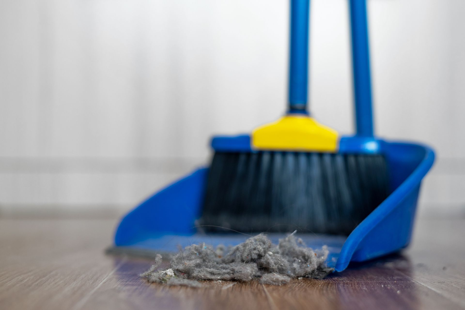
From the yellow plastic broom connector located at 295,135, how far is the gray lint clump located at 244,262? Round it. About 26 centimeters
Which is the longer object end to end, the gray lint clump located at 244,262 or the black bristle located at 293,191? The black bristle
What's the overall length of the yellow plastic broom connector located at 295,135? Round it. About 11 centimeters
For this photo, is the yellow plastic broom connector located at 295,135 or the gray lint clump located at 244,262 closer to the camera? The gray lint clump
